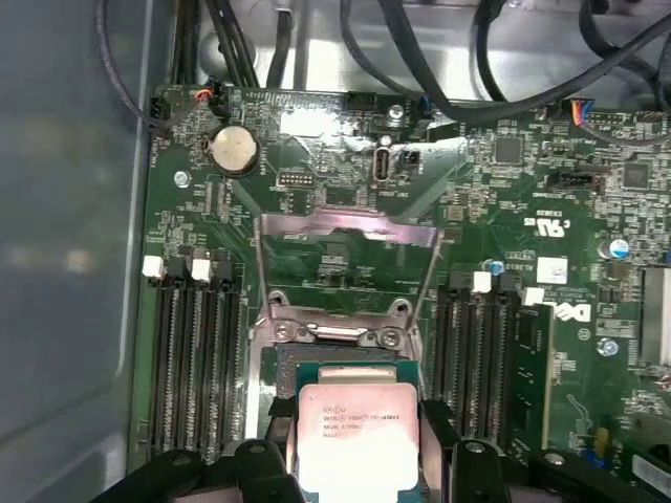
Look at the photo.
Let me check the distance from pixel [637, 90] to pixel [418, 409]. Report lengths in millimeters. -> 186 millimeters
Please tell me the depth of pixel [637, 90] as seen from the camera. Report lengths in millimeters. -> 198 millimeters
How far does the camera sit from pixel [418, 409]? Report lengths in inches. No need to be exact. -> 6 inches
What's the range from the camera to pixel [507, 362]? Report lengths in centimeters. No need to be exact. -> 18 centimeters
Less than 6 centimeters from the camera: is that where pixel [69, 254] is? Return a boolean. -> false
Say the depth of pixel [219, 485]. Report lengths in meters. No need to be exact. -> 0.10 meters
